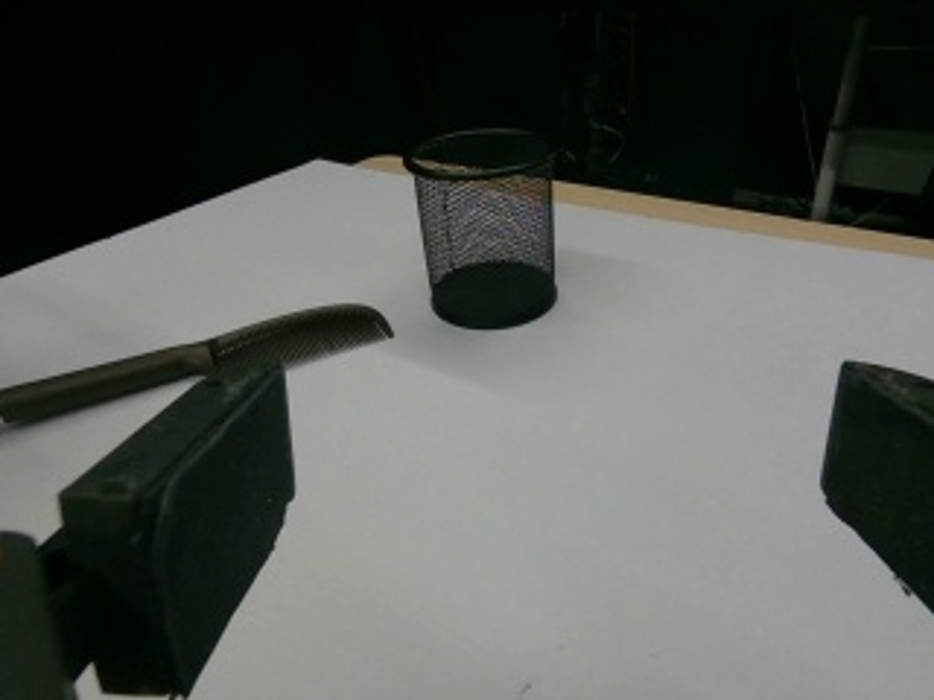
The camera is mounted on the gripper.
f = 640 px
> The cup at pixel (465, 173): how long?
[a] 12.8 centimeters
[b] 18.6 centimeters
a
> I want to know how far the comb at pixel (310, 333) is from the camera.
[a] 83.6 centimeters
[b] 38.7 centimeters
b
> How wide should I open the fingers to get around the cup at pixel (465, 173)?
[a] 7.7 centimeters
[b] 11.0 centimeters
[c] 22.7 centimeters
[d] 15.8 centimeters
a
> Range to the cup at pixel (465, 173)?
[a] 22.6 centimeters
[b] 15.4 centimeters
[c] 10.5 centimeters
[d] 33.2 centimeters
d
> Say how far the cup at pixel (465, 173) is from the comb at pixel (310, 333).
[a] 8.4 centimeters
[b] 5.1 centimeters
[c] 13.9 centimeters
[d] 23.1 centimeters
c
